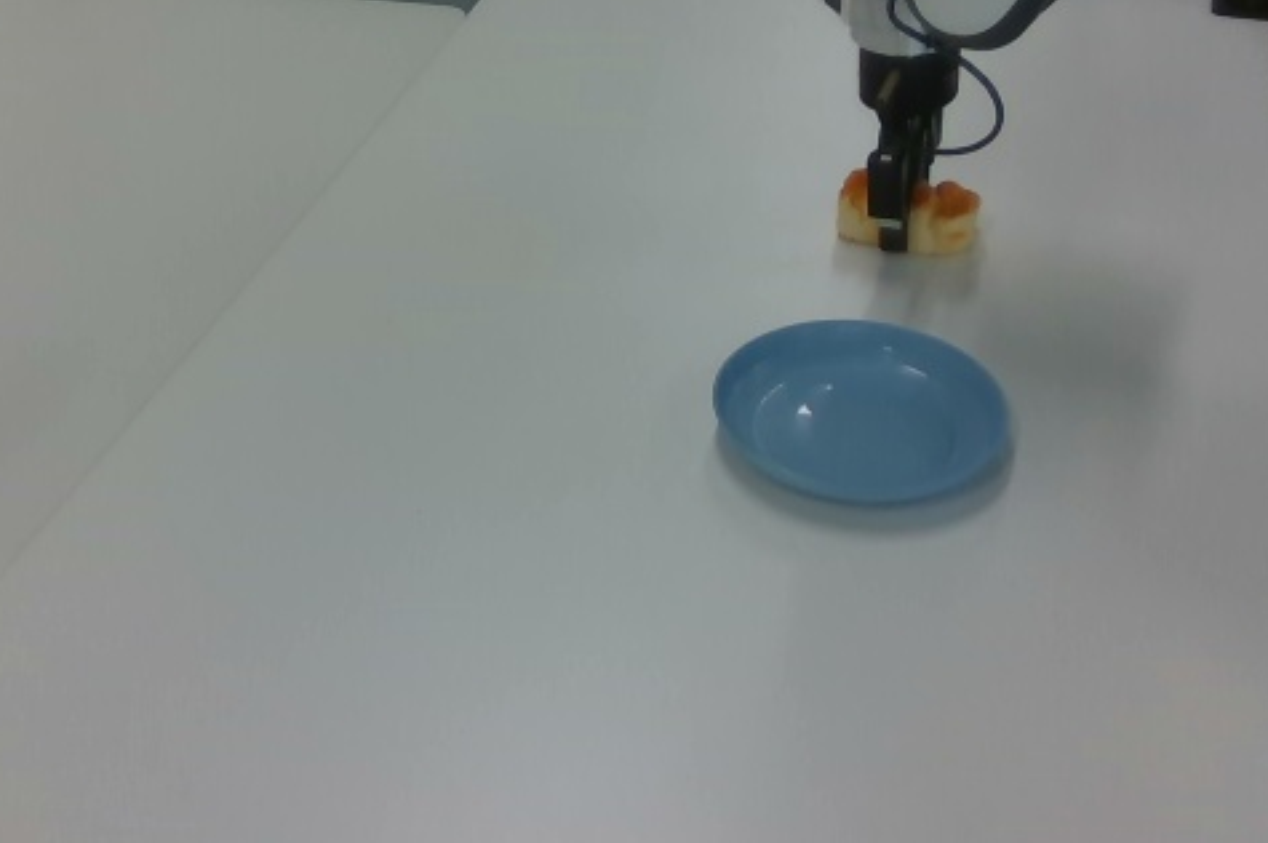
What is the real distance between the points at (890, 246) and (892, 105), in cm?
12.3
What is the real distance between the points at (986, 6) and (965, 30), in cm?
2.4
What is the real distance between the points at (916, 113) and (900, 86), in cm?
2.6
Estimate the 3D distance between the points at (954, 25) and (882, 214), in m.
0.229
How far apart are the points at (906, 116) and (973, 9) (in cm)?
19.3
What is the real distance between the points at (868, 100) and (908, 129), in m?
0.038
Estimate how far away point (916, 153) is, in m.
1.273
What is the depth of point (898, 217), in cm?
126.8
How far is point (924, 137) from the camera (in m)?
1.268
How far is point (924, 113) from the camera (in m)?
1.242
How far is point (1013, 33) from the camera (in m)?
1.067
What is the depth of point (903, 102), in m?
1.238
